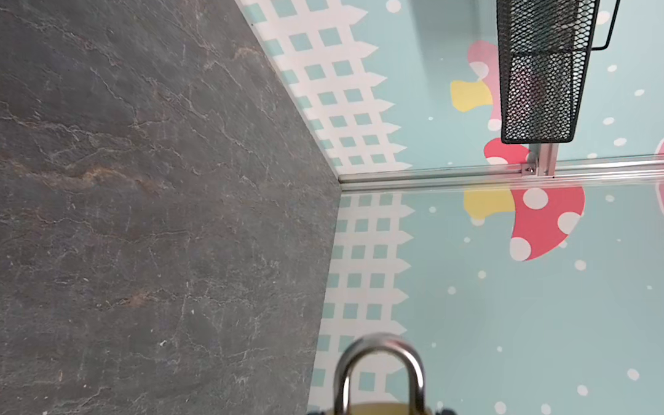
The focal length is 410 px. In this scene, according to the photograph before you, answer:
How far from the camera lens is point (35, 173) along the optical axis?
1.063 feet

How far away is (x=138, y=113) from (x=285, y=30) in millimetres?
309

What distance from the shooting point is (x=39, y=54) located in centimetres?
32.7

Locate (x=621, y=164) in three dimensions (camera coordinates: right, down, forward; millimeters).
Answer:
(558, -78, 738)

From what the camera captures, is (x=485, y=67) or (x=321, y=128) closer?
(x=485, y=67)

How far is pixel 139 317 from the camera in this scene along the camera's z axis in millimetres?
404

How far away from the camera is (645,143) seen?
0.706 meters

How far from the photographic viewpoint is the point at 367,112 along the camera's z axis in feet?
2.512

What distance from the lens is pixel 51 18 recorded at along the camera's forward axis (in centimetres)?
33.6

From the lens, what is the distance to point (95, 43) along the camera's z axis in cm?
37.0

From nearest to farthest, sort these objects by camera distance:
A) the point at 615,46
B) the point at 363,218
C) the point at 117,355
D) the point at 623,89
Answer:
1. the point at 117,355
2. the point at 615,46
3. the point at 623,89
4. the point at 363,218

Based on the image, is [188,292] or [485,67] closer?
[188,292]

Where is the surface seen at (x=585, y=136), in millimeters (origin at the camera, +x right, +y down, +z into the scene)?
(471, -123, 717)

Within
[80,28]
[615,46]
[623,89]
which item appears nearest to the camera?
[80,28]

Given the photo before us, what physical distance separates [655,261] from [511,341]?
0.282 metres

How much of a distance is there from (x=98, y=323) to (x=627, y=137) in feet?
2.730

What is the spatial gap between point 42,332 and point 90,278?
4.9 cm

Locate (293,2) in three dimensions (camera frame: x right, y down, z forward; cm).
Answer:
(-5.2, -27.7, 60.0)

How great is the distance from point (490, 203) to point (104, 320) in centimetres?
69.6

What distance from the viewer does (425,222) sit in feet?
2.811

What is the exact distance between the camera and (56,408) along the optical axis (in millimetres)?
333

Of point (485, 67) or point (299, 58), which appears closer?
point (485, 67)

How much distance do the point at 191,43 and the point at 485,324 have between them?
2.032 feet
